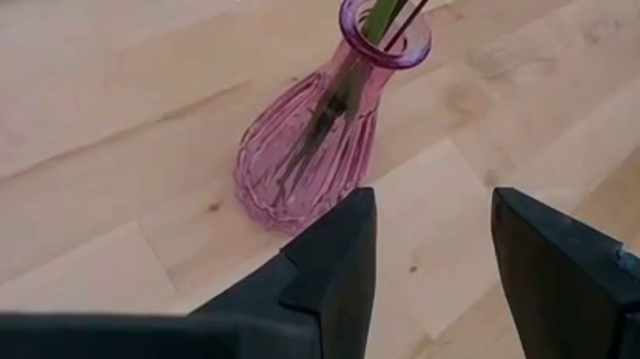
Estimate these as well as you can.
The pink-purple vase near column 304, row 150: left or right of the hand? left
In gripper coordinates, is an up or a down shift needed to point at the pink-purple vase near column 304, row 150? down
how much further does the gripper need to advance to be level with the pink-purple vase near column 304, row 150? about 0.12 m
